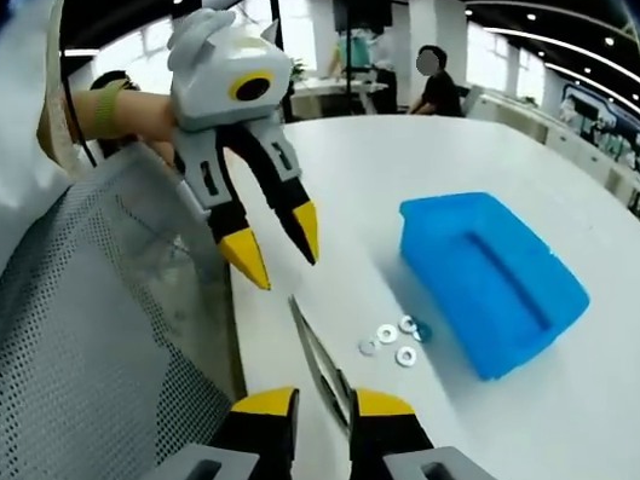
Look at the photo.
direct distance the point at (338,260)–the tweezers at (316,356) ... 10.0 cm
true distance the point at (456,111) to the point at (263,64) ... 212.2 cm
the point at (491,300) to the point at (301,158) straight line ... 38.9 cm
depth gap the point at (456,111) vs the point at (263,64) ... 153.6 cm
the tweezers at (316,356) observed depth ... 17.2 cm
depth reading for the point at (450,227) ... 25.4 cm
